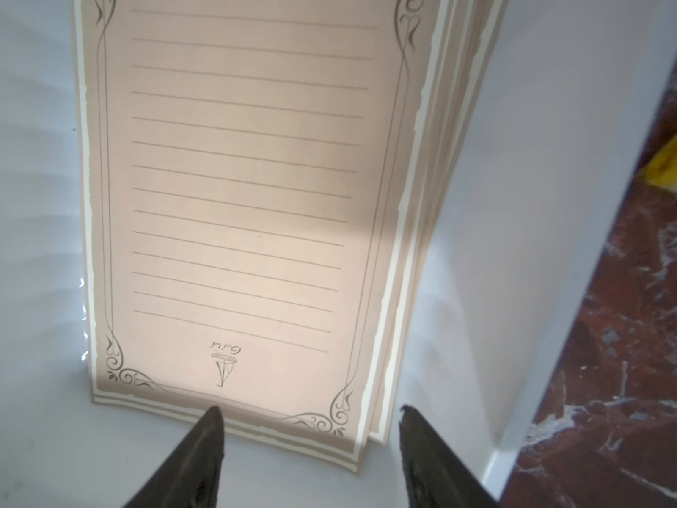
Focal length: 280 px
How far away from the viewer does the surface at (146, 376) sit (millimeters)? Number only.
180
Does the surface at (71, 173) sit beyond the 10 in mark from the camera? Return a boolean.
false
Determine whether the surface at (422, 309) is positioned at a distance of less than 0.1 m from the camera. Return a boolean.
false
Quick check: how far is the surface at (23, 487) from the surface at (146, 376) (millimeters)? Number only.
73
